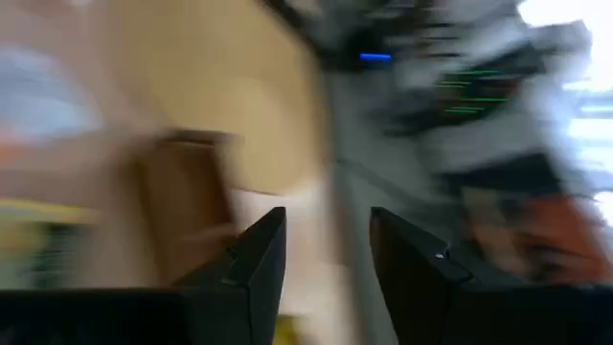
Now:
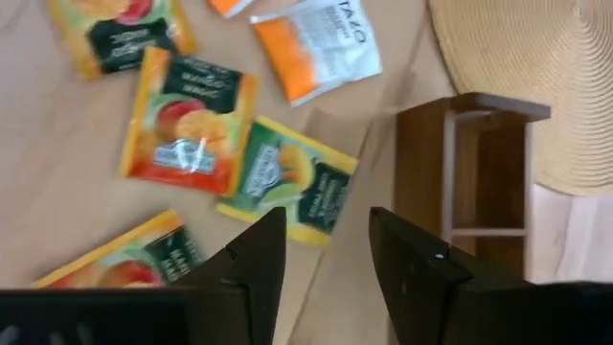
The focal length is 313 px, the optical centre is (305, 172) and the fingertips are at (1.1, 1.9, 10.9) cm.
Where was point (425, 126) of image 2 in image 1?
[152, 168]
